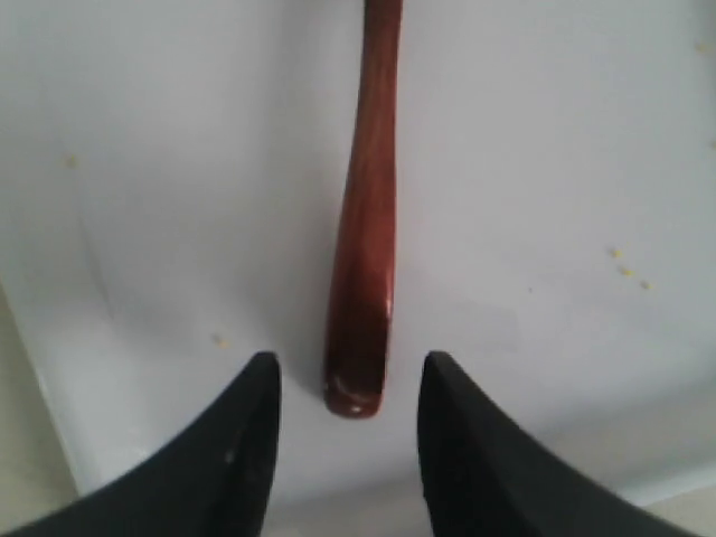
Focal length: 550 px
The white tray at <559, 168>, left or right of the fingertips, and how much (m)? About 0.051 m right, I think.
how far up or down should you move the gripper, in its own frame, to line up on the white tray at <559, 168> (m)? It's 0.042 m up in the gripper's frame.
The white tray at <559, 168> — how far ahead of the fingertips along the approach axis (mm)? The white tray at <559, 168> is 33 mm ahead.
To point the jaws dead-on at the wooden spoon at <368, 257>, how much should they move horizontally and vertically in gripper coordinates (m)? Shift 0.004 m right and 0.027 m up.
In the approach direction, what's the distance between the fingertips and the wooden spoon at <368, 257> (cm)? I'd say 1.1 cm.
